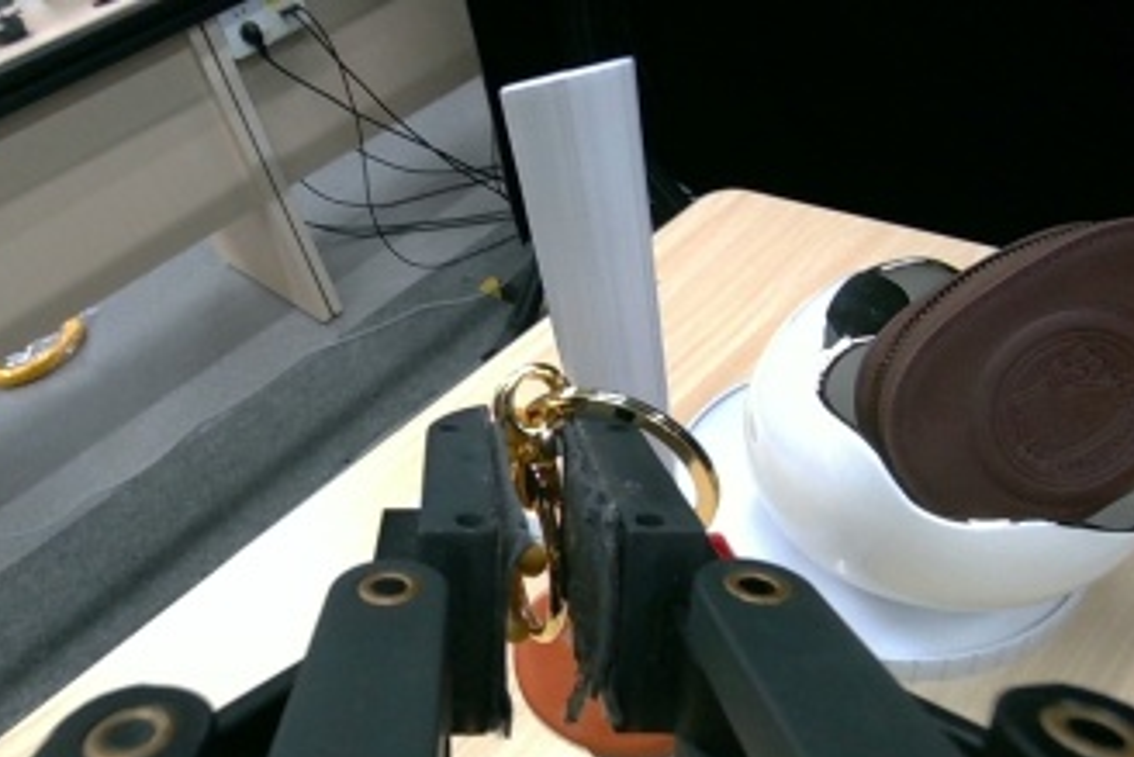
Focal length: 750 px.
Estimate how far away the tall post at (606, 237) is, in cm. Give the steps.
Actual span ≈ 1.9 cm
Edge pixels: (534, 245), (651, 233)
Span in the image = √((651 - 534)² + (245 - 233)²) = 118 px
Depth = focal length × actual span / span in the image = 750 × 1.9 / 118 = 12.1 cm
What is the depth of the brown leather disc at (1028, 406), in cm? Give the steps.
Actual span ≈ 8.6 cm
Edge pixels: (1028, 240), (1028, 520)
Span in the image = 520 - 240 = 280 px
Depth = focal length × actual span / span in the image = 750 × 8.6 / 280 = 23.0 cm
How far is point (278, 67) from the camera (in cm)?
139.9
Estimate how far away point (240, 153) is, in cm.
142.2
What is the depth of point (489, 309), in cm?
161.7
